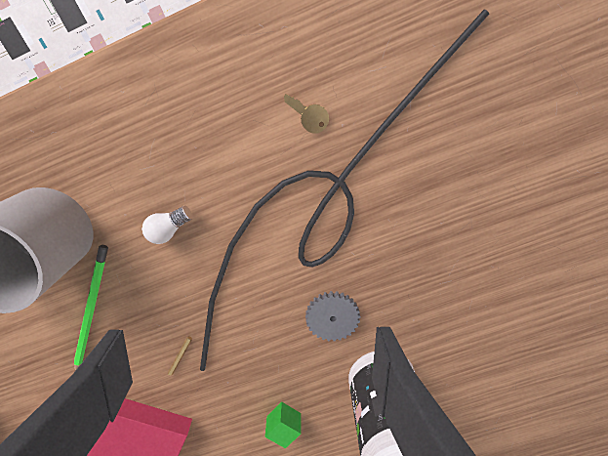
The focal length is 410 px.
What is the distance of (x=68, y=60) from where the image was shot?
0.94m

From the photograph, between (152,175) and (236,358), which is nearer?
(152,175)

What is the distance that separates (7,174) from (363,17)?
0.31 m

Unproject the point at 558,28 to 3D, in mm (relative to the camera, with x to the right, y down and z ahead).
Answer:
(187, -146, 299)

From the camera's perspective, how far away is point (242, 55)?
0.996ft

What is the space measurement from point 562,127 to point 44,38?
105.6 cm

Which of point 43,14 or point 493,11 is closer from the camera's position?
point 493,11

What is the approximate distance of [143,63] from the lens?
0.30 m

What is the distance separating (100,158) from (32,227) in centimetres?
7.5

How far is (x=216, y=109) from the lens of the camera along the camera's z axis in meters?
0.32

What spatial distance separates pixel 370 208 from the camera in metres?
0.35

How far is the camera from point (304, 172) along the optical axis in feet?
1.10

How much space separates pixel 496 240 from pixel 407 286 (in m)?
0.09

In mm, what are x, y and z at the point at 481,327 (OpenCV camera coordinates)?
(174, 97, 398)

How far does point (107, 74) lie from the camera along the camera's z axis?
308 mm

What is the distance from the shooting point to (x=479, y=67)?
12.16 inches

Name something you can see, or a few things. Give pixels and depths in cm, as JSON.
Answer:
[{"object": "pencil", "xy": [91, 304], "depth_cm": 37.5}, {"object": "key", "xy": [309, 114], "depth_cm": 31.7}, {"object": "bulb", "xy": [165, 225], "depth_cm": 33.1}, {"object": "cube", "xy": [283, 425], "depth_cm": 40.9}, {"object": "mug", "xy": [45, 237], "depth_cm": 29.5}, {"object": "gear", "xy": [337, 310], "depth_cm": 38.0}]
